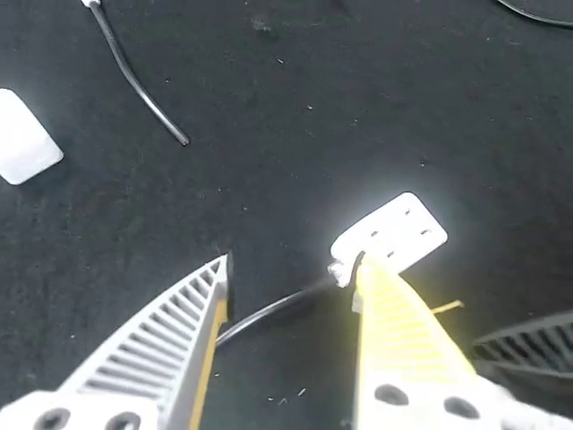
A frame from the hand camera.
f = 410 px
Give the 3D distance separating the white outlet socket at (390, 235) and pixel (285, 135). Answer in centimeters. Just about 8.8 cm.
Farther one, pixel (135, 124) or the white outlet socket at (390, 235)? Pixel (135, 124), by depth.
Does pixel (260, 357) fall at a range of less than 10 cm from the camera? Nope.
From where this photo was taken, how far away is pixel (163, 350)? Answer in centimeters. Looks like 8.9 cm.
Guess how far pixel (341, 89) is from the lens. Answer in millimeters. Looks like 255 mm.
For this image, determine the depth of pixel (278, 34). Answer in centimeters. Estimated at 27.4 cm.
